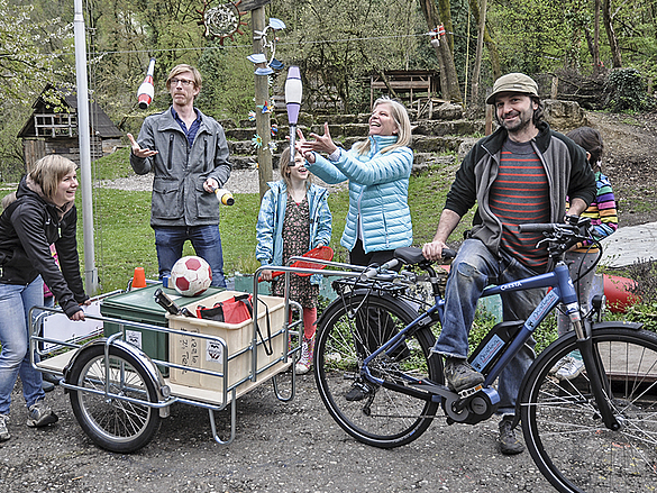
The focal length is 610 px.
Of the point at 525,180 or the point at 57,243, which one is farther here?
the point at 57,243

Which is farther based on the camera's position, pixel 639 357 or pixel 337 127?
pixel 337 127

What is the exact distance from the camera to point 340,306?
3516mm

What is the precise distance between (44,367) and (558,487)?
2.92 m

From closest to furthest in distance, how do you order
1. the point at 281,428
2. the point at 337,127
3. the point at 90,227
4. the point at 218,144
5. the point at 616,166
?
1. the point at 281,428
2. the point at 218,144
3. the point at 90,227
4. the point at 616,166
5. the point at 337,127

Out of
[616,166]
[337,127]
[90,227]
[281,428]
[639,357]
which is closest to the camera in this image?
[639,357]

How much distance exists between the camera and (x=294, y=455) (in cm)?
341

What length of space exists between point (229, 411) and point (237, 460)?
2.19 feet

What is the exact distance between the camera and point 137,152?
13.8ft

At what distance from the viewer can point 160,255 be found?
4.60 metres

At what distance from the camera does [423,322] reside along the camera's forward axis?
327cm

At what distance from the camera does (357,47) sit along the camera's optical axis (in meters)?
24.9

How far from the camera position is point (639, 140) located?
16510 millimetres

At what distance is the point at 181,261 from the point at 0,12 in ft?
28.6

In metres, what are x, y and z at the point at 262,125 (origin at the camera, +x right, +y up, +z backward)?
(-0.66, 1.21, -6.14)

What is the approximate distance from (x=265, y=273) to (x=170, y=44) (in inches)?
871

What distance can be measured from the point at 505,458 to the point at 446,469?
0.36m

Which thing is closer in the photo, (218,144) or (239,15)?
(218,144)

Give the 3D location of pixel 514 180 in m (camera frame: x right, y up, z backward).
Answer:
(0.96, 0.34, -3.18)

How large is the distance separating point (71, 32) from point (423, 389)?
51.6 ft

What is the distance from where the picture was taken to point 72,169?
352 centimetres

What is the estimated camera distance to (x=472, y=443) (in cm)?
352

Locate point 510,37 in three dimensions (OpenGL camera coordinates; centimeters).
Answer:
(814, 935, -2755)
